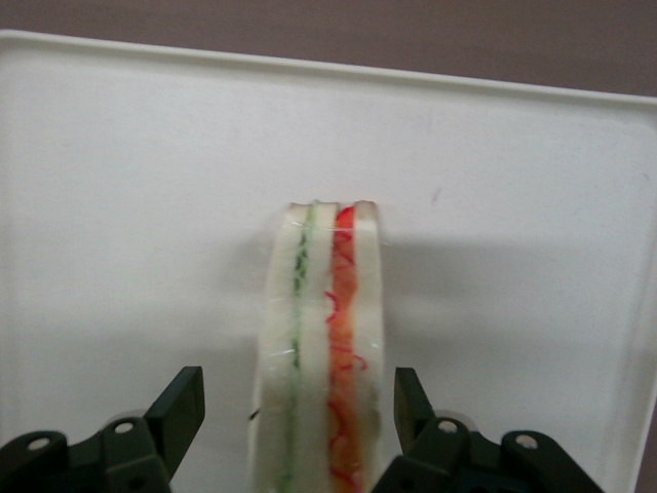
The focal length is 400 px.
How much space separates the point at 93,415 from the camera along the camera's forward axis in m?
0.226

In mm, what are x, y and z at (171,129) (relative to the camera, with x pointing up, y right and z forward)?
(62, -81, 203)

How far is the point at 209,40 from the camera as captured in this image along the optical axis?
19.7 cm

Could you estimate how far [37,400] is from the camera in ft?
0.733

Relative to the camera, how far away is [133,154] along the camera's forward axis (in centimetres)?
20.4

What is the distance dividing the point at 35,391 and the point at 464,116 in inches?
11.02

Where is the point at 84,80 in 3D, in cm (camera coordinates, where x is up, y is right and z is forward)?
(8.5, -12.3, 19.7)

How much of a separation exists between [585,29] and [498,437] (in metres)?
0.231

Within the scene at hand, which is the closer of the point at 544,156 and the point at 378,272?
the point at 378,272

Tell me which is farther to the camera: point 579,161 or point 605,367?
point 605,367

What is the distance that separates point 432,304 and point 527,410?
0.090 m

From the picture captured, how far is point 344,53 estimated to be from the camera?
201mm

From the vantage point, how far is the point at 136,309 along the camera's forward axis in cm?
21.7

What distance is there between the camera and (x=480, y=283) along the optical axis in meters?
0.223

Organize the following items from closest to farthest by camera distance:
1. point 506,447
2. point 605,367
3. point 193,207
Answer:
point 506,447 < point 193,207 < point 605,367

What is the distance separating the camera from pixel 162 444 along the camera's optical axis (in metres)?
0.117

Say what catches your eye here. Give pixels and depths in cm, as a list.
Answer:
- bread (323, 340): 15.7 cm

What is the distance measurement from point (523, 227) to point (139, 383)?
232 millimetres
